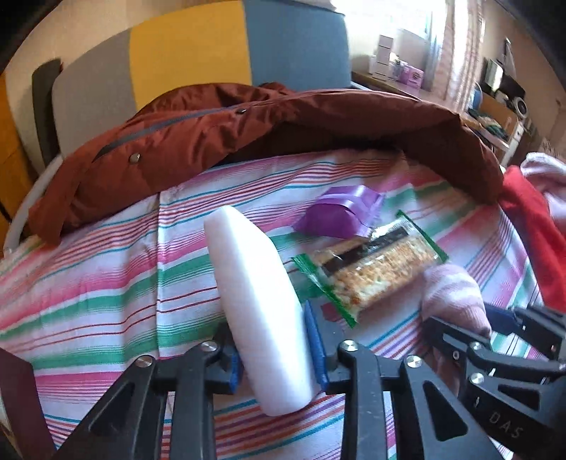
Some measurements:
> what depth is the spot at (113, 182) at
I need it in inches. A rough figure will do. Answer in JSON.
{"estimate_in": 6}
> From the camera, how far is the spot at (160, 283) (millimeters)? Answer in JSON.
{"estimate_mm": 134}
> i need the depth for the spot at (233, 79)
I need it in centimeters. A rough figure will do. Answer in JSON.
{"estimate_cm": 51}
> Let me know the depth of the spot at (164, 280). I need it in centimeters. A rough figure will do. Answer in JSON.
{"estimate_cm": 14}
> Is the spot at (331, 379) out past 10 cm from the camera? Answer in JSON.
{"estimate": false}
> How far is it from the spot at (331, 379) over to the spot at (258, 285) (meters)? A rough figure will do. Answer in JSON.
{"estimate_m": 0.05}
